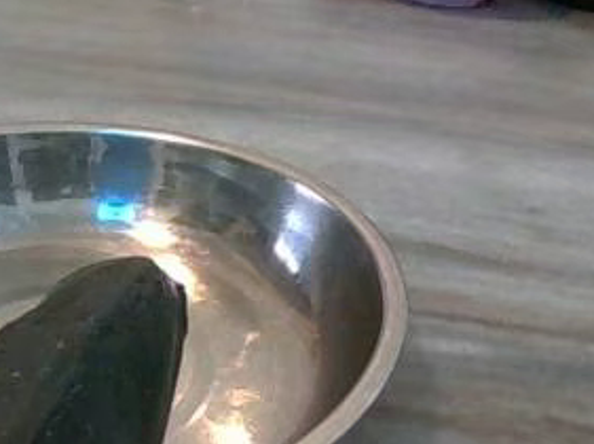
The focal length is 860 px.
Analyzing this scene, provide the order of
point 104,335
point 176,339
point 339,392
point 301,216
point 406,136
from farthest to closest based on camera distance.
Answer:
point 406,136 > point 301,216 > point 339,392 > point 176,339 > point 104,335

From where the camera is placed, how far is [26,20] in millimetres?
450

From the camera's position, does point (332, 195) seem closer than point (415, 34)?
Yes

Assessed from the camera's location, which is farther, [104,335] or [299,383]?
[299,383]

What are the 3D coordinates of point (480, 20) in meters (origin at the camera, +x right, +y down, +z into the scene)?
(0.117, -0.127, 0.536)

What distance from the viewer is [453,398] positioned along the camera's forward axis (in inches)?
8.41

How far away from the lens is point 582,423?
0.686 ft

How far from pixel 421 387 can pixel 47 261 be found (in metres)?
0.11

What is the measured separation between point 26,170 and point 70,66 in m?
0.16

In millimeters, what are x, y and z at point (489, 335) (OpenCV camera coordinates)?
(55, 32, 239)

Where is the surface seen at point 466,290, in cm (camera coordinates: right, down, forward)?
(5.2, 2.1, 25.8)

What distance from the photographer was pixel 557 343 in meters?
0.24

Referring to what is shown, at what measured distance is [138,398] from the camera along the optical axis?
0.09 m

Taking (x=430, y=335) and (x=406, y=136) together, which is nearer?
(x=430, y=335)

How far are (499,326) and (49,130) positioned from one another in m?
0.14

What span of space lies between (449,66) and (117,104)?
179 mm

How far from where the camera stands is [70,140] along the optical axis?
0.26 m

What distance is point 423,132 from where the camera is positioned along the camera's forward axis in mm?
368

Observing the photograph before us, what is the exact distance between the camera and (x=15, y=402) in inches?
2.69

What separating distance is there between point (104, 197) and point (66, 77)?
0.15 metres

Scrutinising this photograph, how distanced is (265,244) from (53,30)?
256mm

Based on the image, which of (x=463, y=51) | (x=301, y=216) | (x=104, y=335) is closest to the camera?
(x=104, y=335)

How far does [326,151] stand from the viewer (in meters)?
0.34
